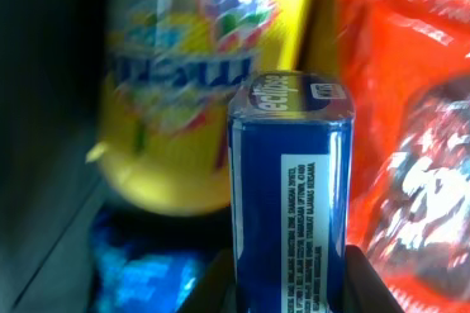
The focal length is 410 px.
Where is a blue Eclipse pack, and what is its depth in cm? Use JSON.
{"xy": [290, 129], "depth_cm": 6.2}
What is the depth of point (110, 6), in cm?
10.6
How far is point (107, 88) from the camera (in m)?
0.114
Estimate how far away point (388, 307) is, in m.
0.065
